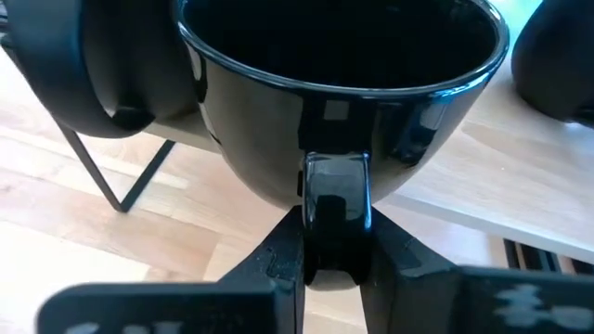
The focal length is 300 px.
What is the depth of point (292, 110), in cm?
7.6
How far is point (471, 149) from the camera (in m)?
0.199
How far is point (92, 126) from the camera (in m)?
0.112
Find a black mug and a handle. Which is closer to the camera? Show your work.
Black mug: at (345, 80), depth ≈ 14.2 cm
Handle: at (48, 33), depth ≈ 9.0 cm
Compare the depths: 9.0 < 14.2
Closer to the camera: handle
